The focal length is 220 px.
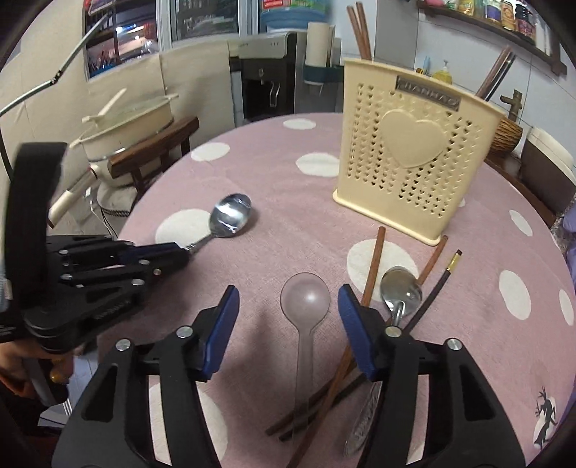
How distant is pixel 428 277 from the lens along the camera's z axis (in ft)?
0.567

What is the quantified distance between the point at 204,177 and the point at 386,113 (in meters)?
0.240

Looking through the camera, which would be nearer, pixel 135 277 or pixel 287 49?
pixel 135 277

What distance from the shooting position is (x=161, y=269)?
145 millimetres

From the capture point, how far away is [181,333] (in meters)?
0.073

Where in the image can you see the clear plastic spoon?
[305, 299]

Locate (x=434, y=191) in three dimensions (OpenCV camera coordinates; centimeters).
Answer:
(13.3, -3.7, 16.8)

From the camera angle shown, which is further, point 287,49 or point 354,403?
point 287,49

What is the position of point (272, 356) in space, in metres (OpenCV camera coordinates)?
(-0.011, 0.083, 0.133)

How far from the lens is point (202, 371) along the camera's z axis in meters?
0.062

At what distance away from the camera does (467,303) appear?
5.87 inches

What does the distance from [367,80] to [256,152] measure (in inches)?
8.94

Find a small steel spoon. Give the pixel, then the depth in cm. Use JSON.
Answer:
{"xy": [401, 292], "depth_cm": 15.2}

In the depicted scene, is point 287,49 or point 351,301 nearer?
point 351,301

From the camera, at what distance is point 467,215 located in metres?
0.235

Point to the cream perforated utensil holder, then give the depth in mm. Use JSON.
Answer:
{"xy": [414, 165], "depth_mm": 164}

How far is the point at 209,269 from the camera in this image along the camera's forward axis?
0.183 metres

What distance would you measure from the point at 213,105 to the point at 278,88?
32.6cm

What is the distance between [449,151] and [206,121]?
969 millimetres

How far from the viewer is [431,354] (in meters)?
0.065
